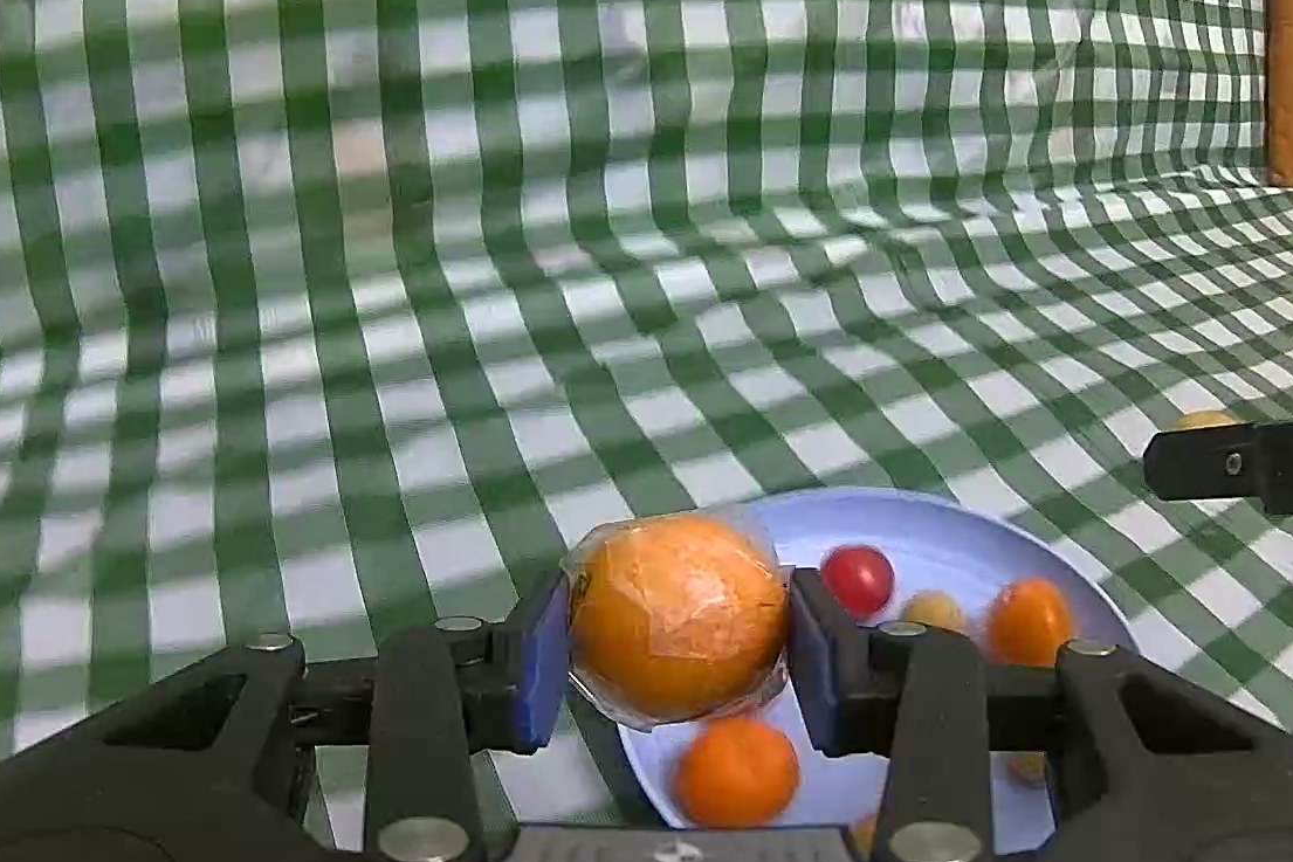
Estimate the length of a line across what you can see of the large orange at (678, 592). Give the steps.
True size: about 3.4 cm
Opposite edges: (678, 515), (678, 722)
Size in pixels = 722 - 515 = 207 px
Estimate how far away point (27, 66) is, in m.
0.381
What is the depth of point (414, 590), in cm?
33.5
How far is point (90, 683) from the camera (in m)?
0.264
